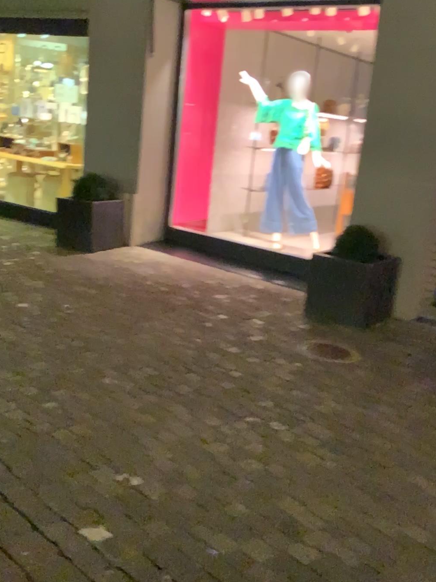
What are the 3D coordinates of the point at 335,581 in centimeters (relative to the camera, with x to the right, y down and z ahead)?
(38, 95, 224)

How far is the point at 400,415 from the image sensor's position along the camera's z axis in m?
3.57

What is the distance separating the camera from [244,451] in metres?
3.03

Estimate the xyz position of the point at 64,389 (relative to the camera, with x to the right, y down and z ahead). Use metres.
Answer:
(-0.78, 0.50, 3.52)

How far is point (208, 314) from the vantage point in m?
4.98

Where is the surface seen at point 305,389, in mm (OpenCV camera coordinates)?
(484, 544, 3799)

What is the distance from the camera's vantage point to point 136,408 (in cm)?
336

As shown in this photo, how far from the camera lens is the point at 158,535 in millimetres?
2405

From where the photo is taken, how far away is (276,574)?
226 centimetres

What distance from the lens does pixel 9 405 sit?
3.29 meters

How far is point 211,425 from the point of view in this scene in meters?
3.26

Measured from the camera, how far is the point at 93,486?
8.72ft
